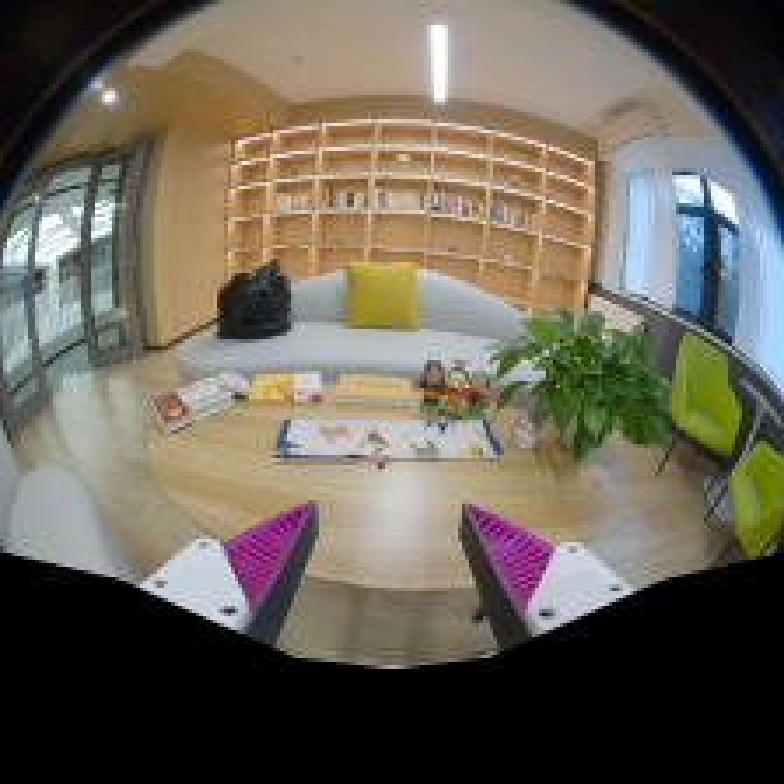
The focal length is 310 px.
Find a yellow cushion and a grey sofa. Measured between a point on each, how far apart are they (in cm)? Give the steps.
Yellow cushion: at (383, 299), depth ≈ 159.0 cm
Grey sofa: at (351, 334), depth ≈ 150.8 cm
Offset in the image plane ≈ 25.8 cm
Depth offset = 159.0 - 150.8 = 8.2 cm
Straight-line distance = sqrt(offset in the image plane^2 + depth offset^2) = sqrt(25.8^2 + 8.2^2) = 27.1 cm
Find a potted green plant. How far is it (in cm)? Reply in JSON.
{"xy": [579, 369], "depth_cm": 51.8}
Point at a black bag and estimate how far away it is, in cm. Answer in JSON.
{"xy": [253, 306], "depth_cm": 125.1}
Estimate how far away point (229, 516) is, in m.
0.426
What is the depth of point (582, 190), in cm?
223.6
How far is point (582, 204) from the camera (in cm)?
233.4
